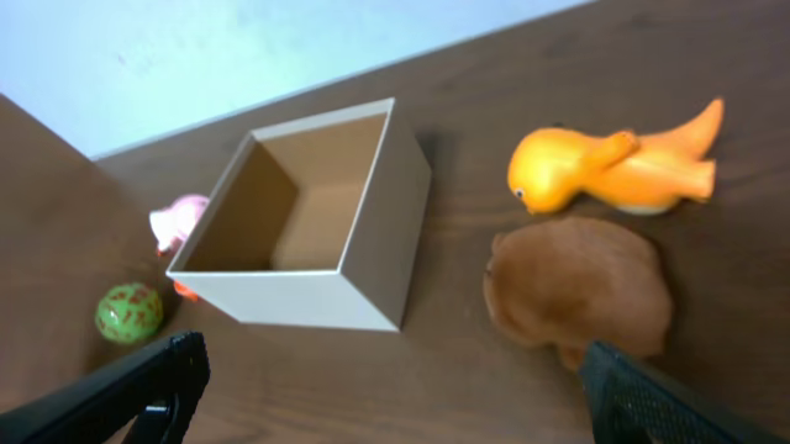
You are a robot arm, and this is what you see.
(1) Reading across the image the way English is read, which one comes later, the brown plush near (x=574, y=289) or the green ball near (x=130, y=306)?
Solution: The brown plush
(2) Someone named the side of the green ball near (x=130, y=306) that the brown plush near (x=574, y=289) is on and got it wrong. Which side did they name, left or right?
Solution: Left
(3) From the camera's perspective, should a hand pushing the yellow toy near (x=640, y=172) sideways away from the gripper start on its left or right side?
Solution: Left
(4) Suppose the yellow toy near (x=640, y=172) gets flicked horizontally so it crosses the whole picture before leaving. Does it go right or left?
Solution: Left
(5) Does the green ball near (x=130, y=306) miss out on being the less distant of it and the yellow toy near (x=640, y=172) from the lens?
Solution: Yes
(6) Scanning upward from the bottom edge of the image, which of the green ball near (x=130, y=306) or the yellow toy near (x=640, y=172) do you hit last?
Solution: The yellow toy
